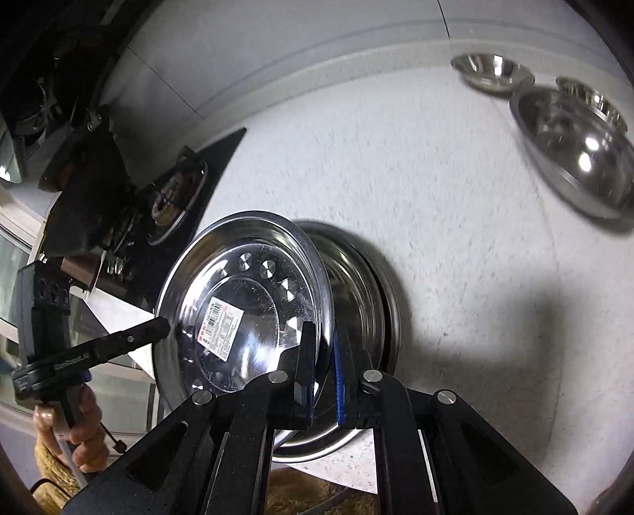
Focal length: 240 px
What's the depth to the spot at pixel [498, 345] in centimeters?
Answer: Estimated at 10.0 cm.
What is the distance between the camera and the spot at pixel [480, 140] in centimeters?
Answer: 15.2 cm.
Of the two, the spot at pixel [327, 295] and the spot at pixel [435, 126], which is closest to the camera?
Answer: The closer one is the spot at pixel [327, 295].
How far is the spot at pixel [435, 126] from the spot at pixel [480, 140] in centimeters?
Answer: Just about 4.6 cm.
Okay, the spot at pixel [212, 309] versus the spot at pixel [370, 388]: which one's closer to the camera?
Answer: The closer one is the spot at pixel [370, 388].
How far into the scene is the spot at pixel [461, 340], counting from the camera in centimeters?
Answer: Depth: 11.2 cm.
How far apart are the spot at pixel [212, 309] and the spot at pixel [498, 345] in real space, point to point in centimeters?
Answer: I'd say 19.2 cm.
